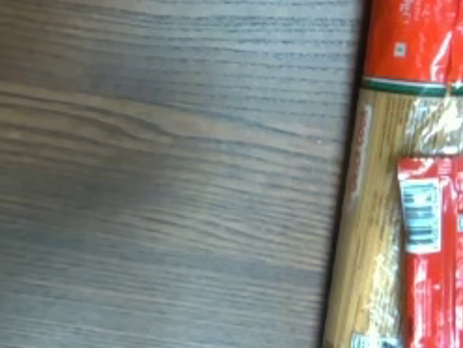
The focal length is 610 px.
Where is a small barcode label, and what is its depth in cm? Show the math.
Pixel: (420, 189)
Edge pixels: (420, 181), (424, 253)
Size in the image = √((424 - 420)² + (253 - 181)²) = 72 px
Real size ≈ 3.2 cm
Depth = focal length × real size / size in the image = 610 × 3.2 / 72 = 27.1 cm
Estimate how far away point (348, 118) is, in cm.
29.0
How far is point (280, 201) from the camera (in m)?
0.301
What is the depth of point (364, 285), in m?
0.286
